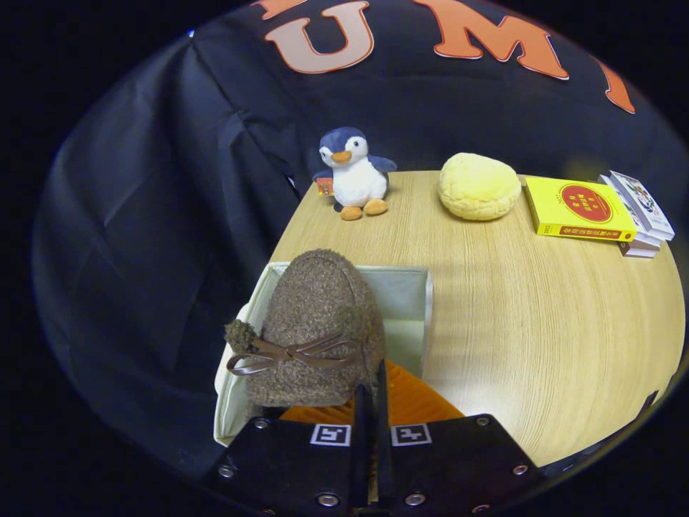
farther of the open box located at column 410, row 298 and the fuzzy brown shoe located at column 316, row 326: open box
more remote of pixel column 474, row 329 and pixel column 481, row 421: pixel column 474, row 329
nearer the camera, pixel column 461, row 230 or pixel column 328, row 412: pixel column 328, row 412
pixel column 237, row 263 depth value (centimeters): 92.8
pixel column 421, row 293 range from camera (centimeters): 24.5
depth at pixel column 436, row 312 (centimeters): 34.8
